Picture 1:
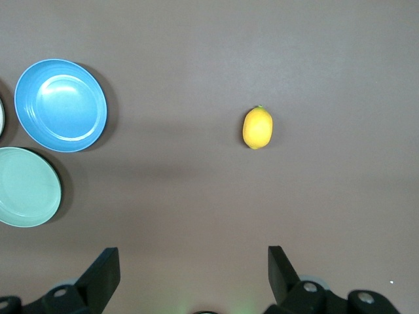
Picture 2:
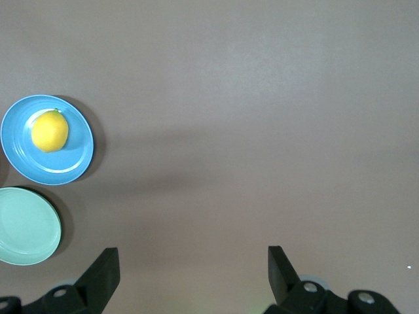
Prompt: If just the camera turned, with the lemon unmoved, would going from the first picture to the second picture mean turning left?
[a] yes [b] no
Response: b

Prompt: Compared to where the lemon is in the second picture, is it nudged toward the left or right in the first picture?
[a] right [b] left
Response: a

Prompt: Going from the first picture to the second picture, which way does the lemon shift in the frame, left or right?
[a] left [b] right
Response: a

